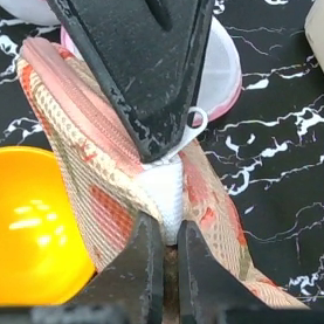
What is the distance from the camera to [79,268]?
0.292 metres

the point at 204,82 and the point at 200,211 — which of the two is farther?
the point at 204,82

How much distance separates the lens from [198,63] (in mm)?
127

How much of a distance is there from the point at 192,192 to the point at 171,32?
55 millimetres

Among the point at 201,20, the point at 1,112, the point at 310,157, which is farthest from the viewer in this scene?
the point at 310,157

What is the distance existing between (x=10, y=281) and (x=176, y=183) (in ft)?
0.684

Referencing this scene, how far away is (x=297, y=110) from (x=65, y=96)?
12.91 inches

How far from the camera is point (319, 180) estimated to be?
0.402m

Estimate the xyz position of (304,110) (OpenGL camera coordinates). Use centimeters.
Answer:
(13.7, 4.9, -43.6)

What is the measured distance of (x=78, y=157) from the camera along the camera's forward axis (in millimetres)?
150

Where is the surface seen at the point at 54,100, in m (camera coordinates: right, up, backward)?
(-0.035, 0.020, -0.152)

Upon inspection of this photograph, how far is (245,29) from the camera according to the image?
47.3 cm

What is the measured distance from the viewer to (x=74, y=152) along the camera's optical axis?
151 mm

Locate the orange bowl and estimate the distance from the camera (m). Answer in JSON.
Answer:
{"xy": [4, 229], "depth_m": 0.311}

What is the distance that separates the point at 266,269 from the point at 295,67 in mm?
216

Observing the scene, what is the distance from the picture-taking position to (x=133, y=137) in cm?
12.9

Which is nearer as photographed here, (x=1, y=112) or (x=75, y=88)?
(x=75, y=88)

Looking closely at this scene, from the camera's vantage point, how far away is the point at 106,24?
0.396 ft
